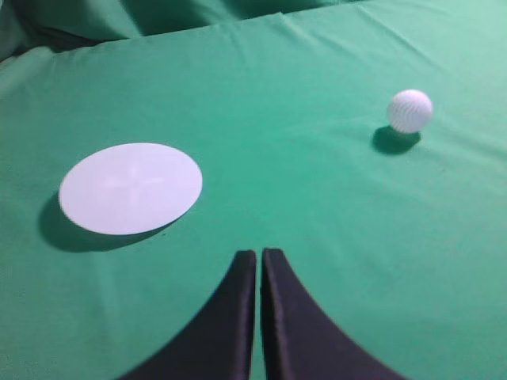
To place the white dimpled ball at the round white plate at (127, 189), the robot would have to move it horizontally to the left in the image.
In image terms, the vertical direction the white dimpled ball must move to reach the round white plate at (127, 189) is down.
